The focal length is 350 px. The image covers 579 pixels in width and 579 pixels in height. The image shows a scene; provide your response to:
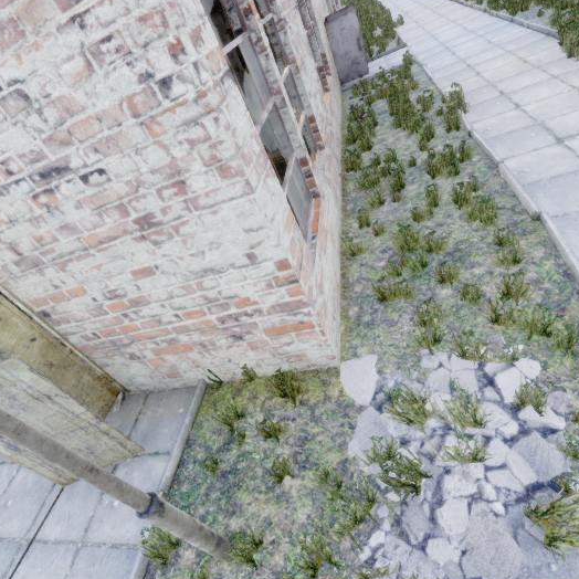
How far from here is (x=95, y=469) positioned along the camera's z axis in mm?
2253

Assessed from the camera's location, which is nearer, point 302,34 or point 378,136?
point 302,34

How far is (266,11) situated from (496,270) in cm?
534

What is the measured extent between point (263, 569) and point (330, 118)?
358 inches

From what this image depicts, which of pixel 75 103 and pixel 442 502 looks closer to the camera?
pixel 75 103

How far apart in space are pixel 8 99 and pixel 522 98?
9330 millimetres

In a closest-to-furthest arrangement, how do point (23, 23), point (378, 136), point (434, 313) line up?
point (23, 23)
point (434, 313)
point (378, 136)

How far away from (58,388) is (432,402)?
3745 mm

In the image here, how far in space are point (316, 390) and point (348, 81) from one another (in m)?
14.0

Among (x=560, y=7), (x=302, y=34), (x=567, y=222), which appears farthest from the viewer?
(x=560, y=7)

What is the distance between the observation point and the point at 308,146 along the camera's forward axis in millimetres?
7095

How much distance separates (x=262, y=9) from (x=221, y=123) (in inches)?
176

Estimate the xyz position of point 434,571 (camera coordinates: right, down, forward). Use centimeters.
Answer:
(112, 218, 276)

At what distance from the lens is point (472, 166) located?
6.69m

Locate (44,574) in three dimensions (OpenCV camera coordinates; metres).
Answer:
(-2.79, 3.23, 3.97)

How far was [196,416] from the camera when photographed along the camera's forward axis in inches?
188

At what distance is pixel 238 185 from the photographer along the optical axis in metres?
2.97

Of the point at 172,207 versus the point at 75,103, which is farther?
the point at 172,207

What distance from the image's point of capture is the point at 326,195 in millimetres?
6150

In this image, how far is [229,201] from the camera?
122 inches

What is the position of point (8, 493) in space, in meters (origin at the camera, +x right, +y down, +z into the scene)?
(-4.11, 2.98, 5.08)

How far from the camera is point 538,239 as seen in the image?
189 inches

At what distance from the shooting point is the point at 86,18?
228 centimetres
